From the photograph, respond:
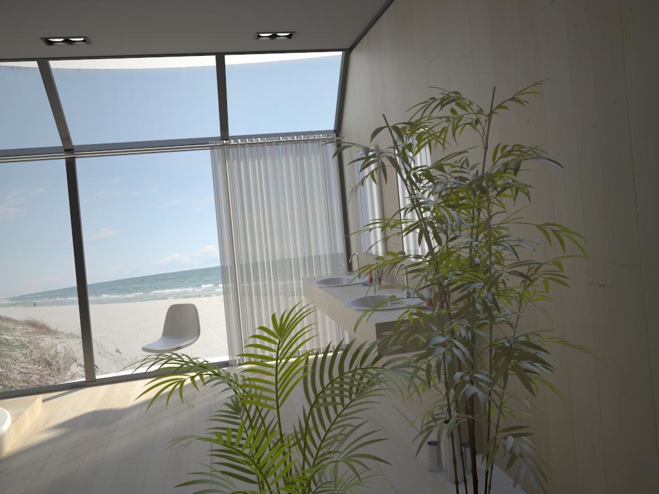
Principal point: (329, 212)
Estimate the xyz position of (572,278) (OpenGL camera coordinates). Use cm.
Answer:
(92, -25, -215)

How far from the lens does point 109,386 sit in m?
5.01

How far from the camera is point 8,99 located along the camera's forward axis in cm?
1376

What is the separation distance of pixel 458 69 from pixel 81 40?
282cm

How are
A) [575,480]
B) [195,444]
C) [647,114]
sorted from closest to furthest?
[647,114], [575,480], [195,444]

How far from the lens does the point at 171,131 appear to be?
1521 cm

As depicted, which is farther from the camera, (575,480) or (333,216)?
(333,216)

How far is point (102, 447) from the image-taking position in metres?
3.63

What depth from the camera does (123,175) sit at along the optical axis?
48.8 ft

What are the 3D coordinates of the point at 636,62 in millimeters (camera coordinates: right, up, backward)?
(941, 462, -1744)

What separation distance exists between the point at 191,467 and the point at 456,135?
2.36m

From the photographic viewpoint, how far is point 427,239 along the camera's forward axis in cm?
175

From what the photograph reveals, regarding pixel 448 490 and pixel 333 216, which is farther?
pixel 333 216

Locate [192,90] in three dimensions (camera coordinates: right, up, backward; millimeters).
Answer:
(-3677, 3294, -15318)

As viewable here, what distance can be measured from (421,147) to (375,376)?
70 cm

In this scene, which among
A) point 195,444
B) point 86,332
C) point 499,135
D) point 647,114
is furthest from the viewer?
point 86,332

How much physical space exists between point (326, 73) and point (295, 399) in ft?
40.6

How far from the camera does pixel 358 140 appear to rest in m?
4.93

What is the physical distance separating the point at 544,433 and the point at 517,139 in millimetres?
1267

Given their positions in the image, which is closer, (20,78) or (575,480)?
(575,480)

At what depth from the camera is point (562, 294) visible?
222 centimetres

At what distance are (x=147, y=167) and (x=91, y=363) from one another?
34.8 ft

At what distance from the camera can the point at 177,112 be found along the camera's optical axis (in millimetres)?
15253
